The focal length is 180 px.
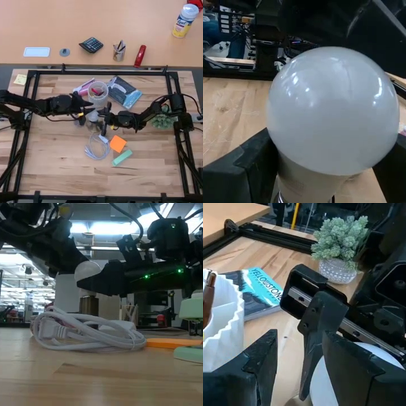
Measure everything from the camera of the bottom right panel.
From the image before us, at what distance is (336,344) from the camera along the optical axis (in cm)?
8.6

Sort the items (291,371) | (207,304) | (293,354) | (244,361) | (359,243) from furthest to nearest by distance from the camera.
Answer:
(359,243) → (293,354) → (291,371) → (207,304) → (244,361)

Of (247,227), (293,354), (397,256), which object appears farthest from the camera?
(247,227)

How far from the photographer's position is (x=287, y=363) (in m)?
0.263

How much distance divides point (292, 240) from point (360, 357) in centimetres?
55.5

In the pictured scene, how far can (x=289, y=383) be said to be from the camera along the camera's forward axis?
0.241 meters

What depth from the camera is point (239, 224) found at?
67.3cm

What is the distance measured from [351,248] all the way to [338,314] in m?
0.270

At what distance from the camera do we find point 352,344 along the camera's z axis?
87 millimetres

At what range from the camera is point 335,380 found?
87 millimetres

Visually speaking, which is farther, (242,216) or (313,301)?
(242,216)

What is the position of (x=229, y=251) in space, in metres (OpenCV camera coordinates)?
(-0.206, -0.146, 0.481)

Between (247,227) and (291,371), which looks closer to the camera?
(291,371)

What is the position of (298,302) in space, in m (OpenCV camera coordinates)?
(-0.006, -0.002, 0.185)

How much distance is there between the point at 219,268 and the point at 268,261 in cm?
13.1

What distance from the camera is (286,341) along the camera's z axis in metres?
0.292

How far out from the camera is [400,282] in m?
0.141

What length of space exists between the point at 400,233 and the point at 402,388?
0.575 ft

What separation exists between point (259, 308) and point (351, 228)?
24.4 centimetres

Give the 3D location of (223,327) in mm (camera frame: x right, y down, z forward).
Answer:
(-84, 24, 179)

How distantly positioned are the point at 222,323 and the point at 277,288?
0.657ft

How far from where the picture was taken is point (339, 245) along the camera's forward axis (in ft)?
1.301

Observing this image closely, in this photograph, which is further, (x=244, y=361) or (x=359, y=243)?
(x=359, y=243)
